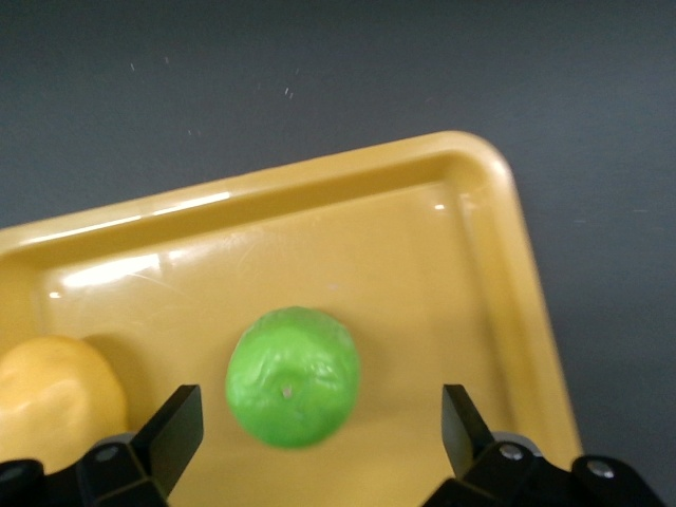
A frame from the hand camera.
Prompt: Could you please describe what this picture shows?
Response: A yellow tray on a dark surface holds a round green object and a rounded yellow object, with two black gripper fingers at the bottom edge.

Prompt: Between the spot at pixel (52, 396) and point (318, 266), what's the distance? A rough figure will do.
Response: ~16 cm

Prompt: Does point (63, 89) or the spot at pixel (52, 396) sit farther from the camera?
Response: point (63, 89)

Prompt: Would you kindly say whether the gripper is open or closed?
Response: It is open

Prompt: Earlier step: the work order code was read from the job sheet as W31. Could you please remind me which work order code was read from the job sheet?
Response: W31

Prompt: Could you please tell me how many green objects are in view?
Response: One green object

